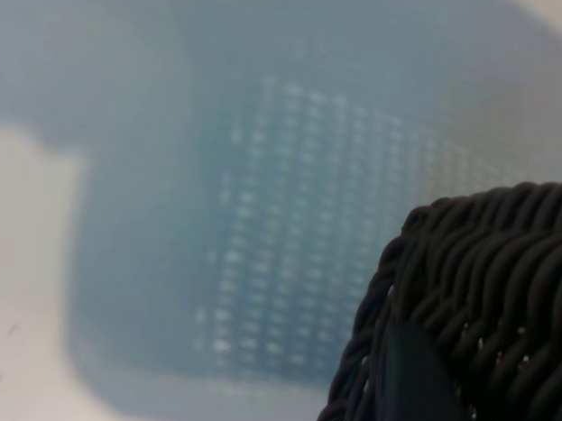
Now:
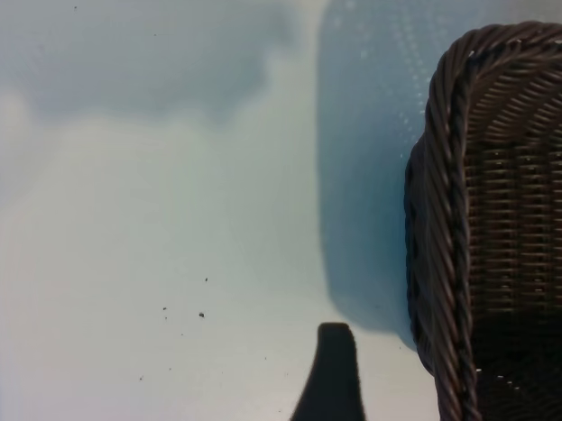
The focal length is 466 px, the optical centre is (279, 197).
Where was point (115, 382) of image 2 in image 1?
out of view
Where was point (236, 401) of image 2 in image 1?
out of view
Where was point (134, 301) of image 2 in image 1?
out of view
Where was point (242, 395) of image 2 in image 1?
out of view
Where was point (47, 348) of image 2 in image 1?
out of view
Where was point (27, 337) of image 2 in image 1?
out of view
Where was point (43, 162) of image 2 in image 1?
out of view
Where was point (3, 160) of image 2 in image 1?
out of view
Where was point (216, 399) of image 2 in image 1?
out of view
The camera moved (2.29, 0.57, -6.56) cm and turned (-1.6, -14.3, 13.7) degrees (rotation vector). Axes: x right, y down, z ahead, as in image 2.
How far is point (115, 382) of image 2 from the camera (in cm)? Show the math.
Match in image 1: out of view, so can't triangulate
Depth by eye ~ 25.5 cm
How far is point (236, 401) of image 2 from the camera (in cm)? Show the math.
Match in image 1: out of view, so can't triangulate
Depth by eye ~ 26.7 cm
